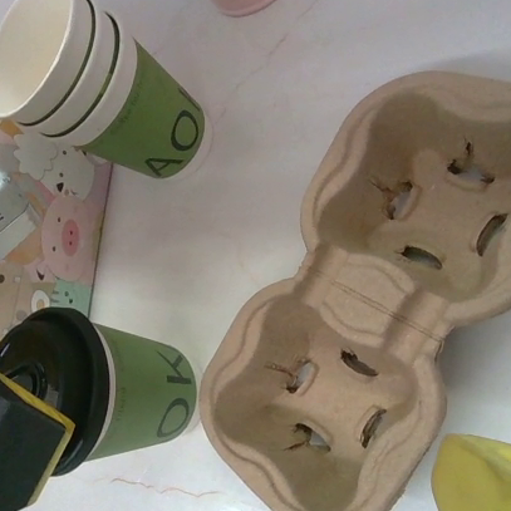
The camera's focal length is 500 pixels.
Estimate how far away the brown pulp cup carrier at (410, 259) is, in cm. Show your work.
Physical span ≈ 21.1 cm
Endpoints: (271, 510), (509, 82)
Span in pixels = sqrt((509 - 271)^2 + (510 - 82)^2) = 490 px
Depth = focal length * physical span / span in pixels = 500 * 21.1 / 490 = 21.5 cm
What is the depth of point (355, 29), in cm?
31.2
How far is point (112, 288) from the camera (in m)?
0.406
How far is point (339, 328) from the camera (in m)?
0.227
